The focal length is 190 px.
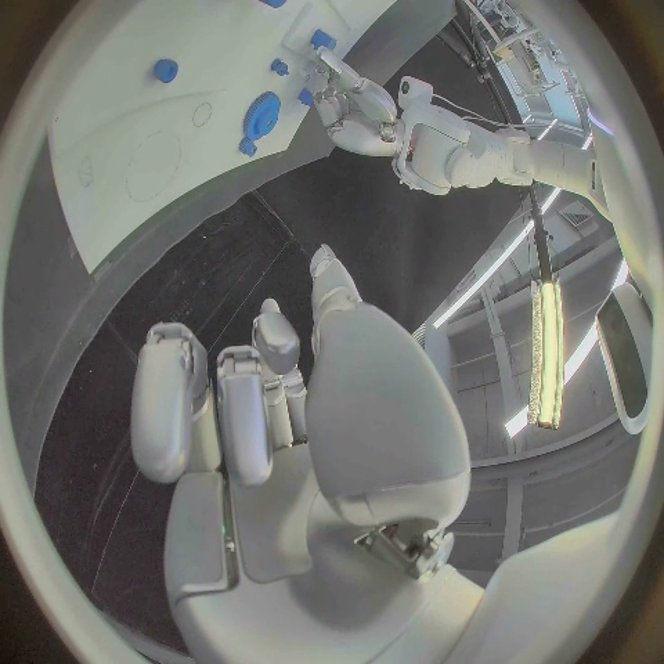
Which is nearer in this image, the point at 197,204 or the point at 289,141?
the point at 197,204

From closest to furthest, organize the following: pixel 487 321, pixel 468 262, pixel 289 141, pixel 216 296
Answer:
pixel 289 141, pixel 216 296, pixel 468 262, pixel 487 321

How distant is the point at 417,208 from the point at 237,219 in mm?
1031

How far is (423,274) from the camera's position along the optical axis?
1137mm

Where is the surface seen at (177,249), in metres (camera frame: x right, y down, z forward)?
(-0.683, -0.302, 0.669)

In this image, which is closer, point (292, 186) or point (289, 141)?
point (289, 141)

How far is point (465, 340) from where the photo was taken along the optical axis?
2443 millimetres

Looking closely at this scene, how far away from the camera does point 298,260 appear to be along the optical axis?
3.781 feet

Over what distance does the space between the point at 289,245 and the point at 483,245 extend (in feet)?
4.241

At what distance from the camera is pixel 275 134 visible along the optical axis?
0.853 ft

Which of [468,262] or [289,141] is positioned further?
[468,262]

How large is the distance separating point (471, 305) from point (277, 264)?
283.8 cm

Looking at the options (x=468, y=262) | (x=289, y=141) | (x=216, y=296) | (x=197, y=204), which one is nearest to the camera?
(x=197, y=204)

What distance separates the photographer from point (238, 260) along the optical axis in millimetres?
879

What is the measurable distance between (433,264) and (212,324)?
51.39 inches

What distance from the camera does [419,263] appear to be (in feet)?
3.621

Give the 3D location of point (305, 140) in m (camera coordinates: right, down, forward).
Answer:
(-0.053, -0.388, 0.378)

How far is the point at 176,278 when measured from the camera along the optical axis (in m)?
0.660

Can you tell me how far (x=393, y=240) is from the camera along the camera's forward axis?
1.056m

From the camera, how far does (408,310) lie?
131.1 cm

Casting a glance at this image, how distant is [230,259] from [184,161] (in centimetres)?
79.7

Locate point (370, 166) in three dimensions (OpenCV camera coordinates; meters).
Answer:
(0.239, -0.716, 0.849)

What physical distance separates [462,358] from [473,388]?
0.402 m
